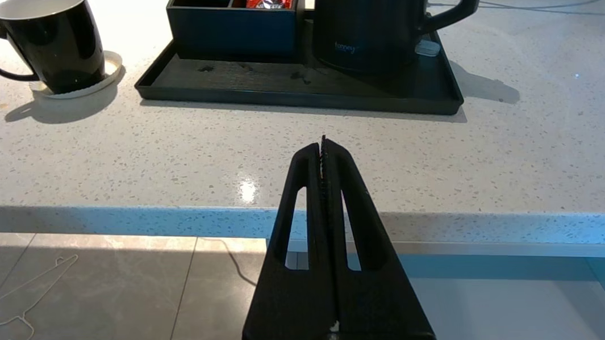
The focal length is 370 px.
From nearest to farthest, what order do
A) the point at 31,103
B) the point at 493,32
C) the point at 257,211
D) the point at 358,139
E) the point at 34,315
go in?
the point at 257,211
the point at 358,139
the point at 31,103
the point at 493,32
the point at 34,315

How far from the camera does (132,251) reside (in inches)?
50.04

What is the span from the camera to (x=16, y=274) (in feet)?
4.011

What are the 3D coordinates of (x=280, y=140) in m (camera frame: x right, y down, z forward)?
(-0.022, -0.028, 0.350)

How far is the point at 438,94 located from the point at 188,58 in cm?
31.2

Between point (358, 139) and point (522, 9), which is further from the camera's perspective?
point (522, 9)

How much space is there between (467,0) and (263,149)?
26.7 cm

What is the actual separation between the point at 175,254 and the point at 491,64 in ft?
3.740

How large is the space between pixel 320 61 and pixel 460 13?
16.4 centimetres

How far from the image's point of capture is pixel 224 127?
0.368 m

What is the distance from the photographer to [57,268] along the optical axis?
123.8 cm

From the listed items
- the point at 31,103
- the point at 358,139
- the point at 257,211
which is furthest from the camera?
the point at 31,103

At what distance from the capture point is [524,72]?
43.1 centimetres

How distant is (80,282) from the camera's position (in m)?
1.196

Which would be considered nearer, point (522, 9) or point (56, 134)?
point (56, 134)

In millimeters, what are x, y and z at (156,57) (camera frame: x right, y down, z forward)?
(-182, -140, 449)

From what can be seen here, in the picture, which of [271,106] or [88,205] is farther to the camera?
[271,106]

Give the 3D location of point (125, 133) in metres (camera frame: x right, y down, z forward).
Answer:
(-0.179, -0.037, 0.364)

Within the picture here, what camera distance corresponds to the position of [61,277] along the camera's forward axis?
47.82 inches

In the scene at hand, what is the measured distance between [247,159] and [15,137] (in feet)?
0.811

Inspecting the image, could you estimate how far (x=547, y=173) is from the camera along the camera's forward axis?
0.307m

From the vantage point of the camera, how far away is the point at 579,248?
0.302m

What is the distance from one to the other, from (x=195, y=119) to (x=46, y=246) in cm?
125.8
